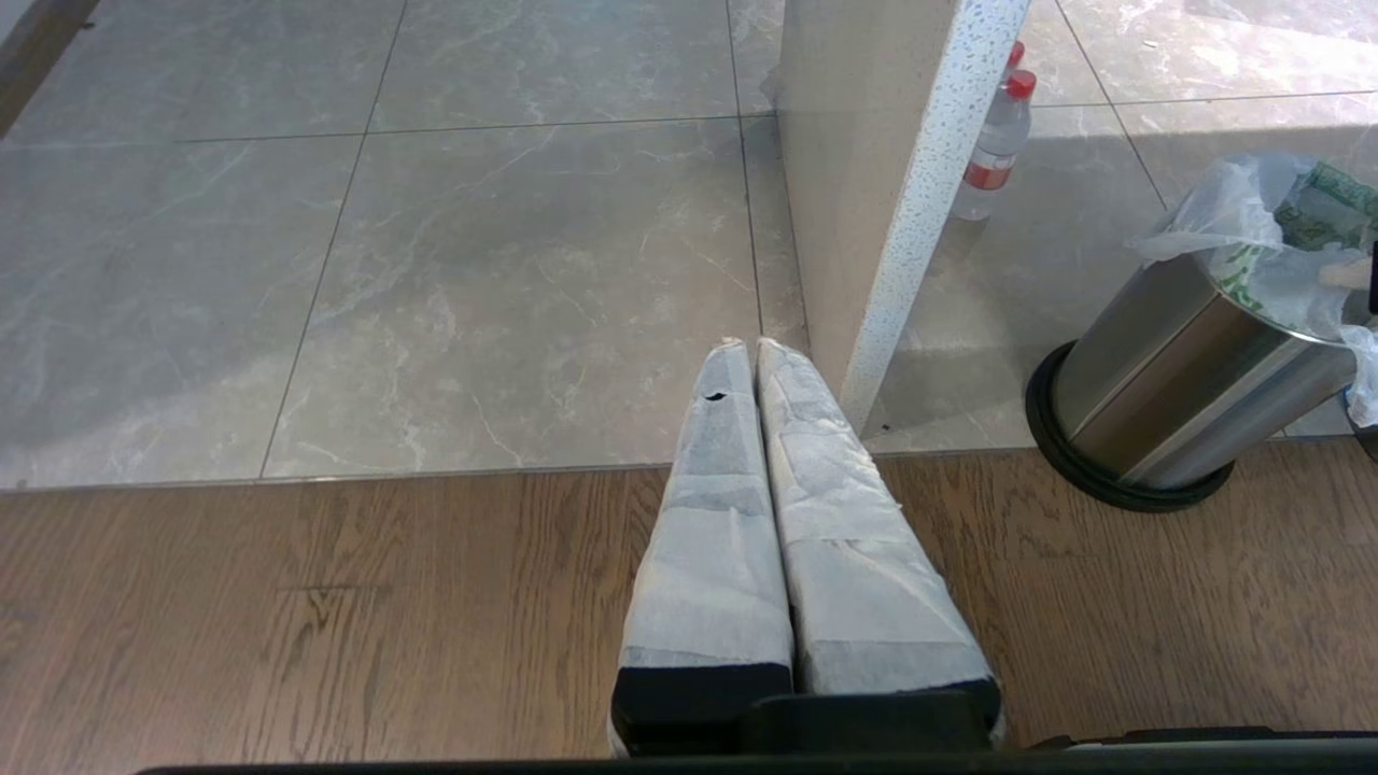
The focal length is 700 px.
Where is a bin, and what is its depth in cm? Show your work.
Pixel: (1184, 380)
Endpoints: (1107, 308), (1240, 450)
Span in the image = √((1240 − 1107)² + (450 − 308)²) = 195 px
Physical span ≈ 18.9 cm
Depth = focal length × physical span / span in the image = 700 × 18.9 / 195 = 67.8 cm
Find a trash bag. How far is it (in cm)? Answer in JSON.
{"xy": [1308, 208], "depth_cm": 63.3}
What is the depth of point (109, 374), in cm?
94.4
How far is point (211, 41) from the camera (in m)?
1.350
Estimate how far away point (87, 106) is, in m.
1.256
